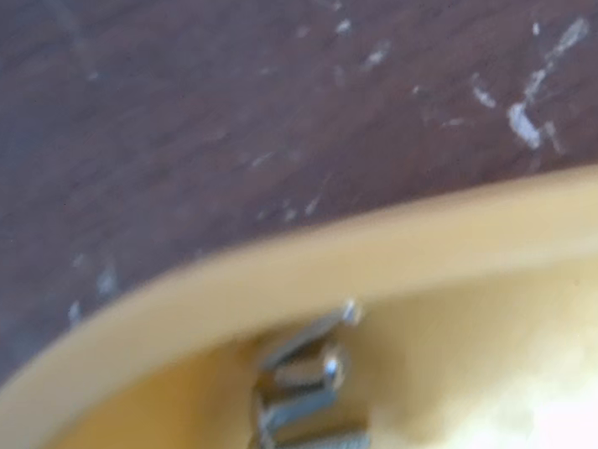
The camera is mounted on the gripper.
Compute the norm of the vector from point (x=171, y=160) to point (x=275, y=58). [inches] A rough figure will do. Just about 1 in.
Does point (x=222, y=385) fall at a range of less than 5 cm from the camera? no
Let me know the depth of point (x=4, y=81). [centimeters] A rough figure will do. Around 12 cm.
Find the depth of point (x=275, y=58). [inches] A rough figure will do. Its depth is about 4 in.
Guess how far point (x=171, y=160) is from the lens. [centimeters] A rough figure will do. Maybe 12 cm.
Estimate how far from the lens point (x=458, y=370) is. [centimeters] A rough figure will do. Roughly 11 cm.
